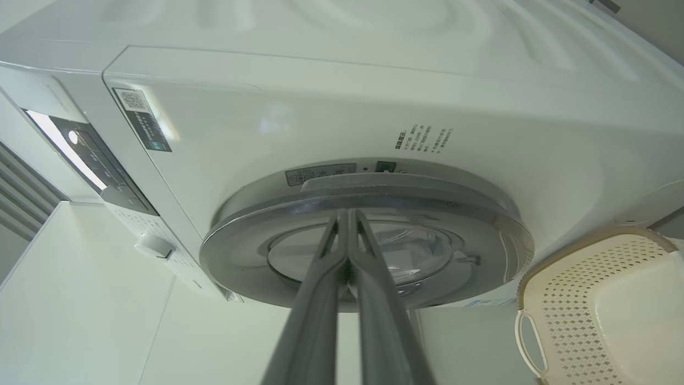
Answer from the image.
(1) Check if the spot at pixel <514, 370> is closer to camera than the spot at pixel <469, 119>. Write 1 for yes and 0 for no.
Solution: 0
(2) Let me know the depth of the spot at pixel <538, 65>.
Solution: 23.1 cm
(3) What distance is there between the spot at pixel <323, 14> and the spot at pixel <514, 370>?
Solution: 82.4 cm
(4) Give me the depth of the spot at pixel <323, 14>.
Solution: 24.0 cm
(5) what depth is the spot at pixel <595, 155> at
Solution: 24.5 cm
